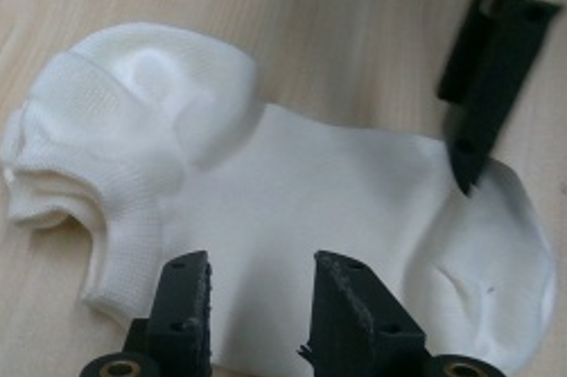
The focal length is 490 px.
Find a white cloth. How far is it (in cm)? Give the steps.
Location: (147, 152)
Edges: (17, 112), (539, 344)
Span in the image = √((539 - 17)² + (344 - 112)²) = 571 px
Physical span ≈ 15.6 cm
Distance = focal length × physical span / span in the image = 490 × 15.6 / 571 = 13.4 cm
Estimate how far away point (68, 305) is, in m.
0.140
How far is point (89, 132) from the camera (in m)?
0.145
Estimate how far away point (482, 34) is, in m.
0.108
